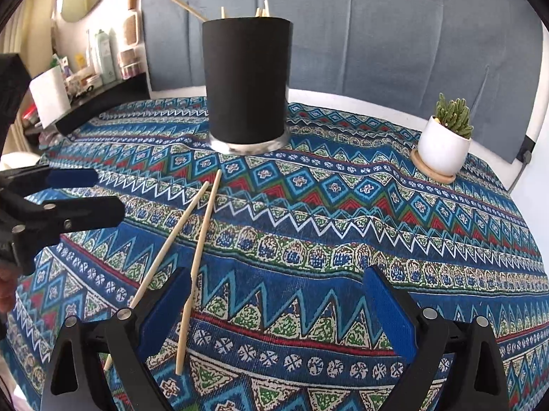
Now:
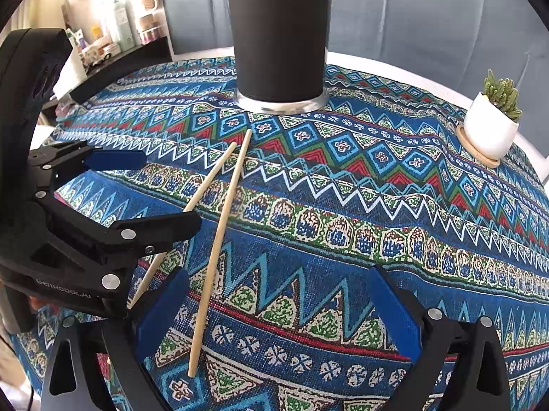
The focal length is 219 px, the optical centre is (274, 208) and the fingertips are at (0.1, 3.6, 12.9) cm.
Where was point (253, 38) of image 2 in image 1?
[223, 87]
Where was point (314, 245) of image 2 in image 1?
[273, 264]
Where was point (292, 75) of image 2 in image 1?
[257, 120]
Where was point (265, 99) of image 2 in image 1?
[233, 141]
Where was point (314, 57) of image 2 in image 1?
[276, 102]
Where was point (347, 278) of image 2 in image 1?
[301, 288]
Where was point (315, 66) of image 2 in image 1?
[276, 110]
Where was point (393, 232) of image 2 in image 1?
[343, 247]
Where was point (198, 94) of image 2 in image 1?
[175, 135]
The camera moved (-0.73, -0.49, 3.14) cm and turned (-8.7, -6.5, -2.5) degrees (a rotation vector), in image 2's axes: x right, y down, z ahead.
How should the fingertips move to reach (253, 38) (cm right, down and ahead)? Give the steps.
Match in image 1: (223, 87)
Lens distortion: too large to triangulate
Estimated depth ≈ 15.7 cm
Right of the camera ≈ -1.9 cm
Down from the camera ≈ -15.8 cm
Offset = (right, down, depth) - fingertips = (-1.9, -15.8, 15.7) - (0.1, 3.6, 12.9) = (-2.0, -19.4, 2.8) cm
Would the fingertips close on that exact spot? no
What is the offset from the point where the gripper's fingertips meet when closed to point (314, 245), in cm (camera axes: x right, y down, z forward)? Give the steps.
Match in image 1: (273, 264)
Lens distortion: too large to triangulate
Estimated depth ≈ 12.4 cm
Right of the camera ≈ 2.4 cm
Down from the camera ≈ 2.2 cm
Offset = (right, down, depth) - fingertips = (2.4, 2.2, 12.4) - (0.1, 3.6, 12.9) = (2.3, -1.4, -0.5) cm
Would the fingertips close on that exact spot? maybe
